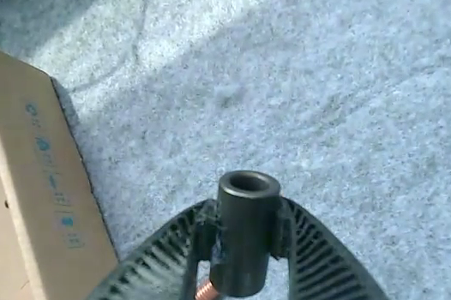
> Report the longest visible dimension of the black sleeve. Round it.
4 centimetres end to end.
> I'd like the distance from the camera to the black sleeve. Round it.
It's roughly 11 centimetres from the lens.
> Would the black sleeve make it through a 3.8 centimetres-wide passage? (Y/N)
Y.
